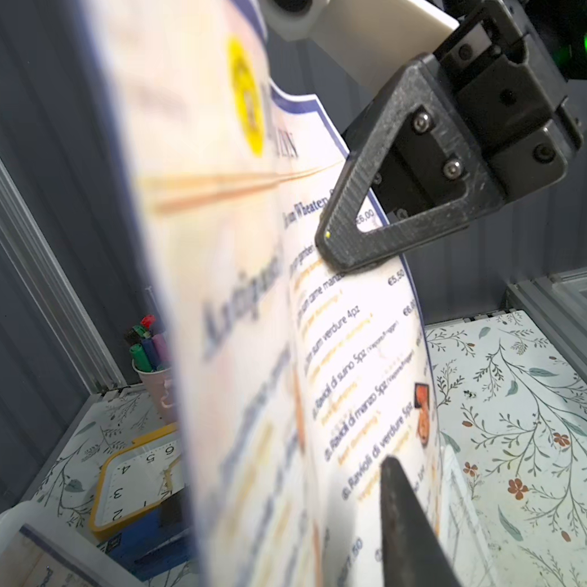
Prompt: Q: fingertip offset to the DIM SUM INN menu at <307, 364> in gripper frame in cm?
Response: 1.0 centimetres to the left; 1.8 centimetres up; 1.8 centimetres forward

